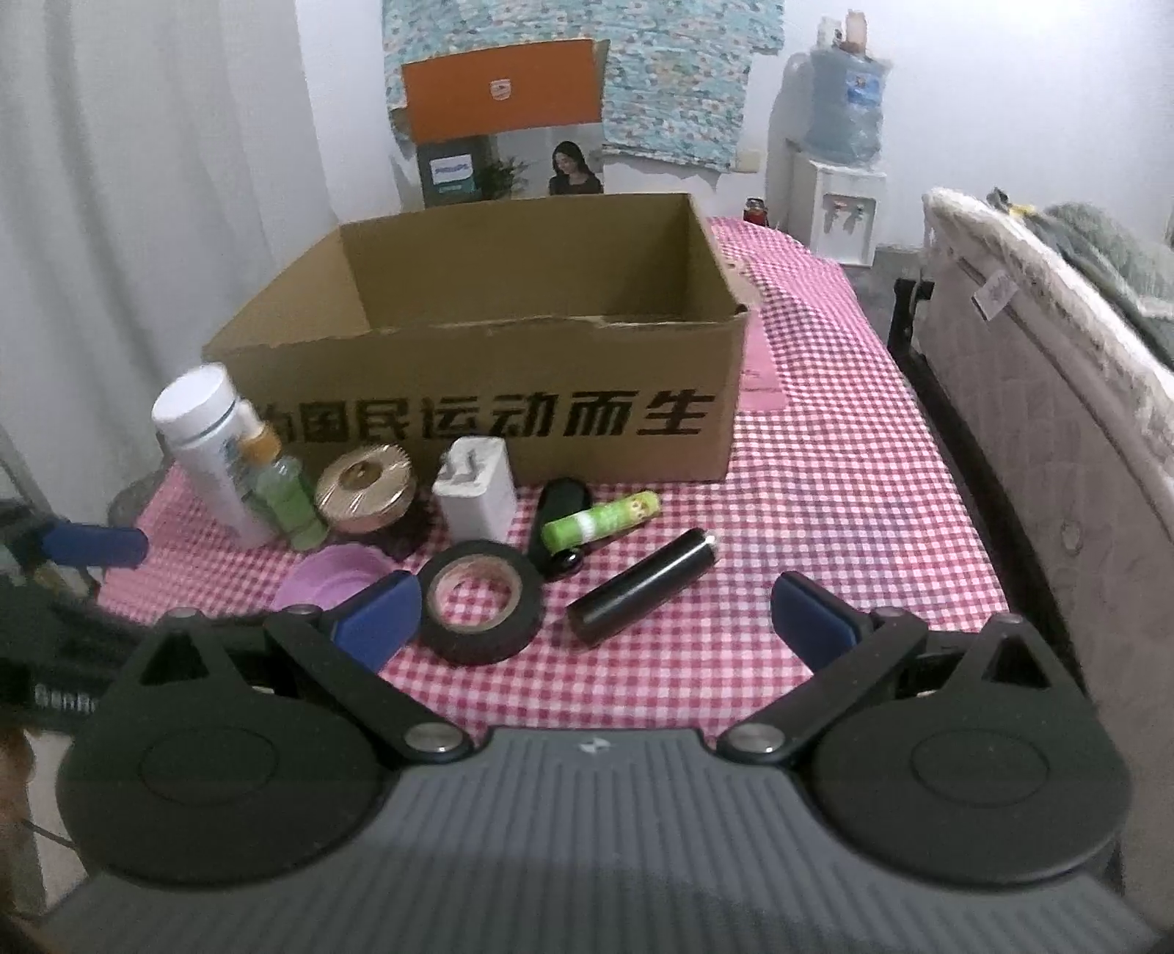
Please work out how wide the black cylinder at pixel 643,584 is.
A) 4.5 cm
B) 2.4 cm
B

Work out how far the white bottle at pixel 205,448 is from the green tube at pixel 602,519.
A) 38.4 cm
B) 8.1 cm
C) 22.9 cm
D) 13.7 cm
C

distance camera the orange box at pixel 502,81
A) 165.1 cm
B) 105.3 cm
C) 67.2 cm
B

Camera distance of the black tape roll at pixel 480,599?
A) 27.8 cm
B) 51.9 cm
A

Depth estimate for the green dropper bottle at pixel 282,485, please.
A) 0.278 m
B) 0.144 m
A

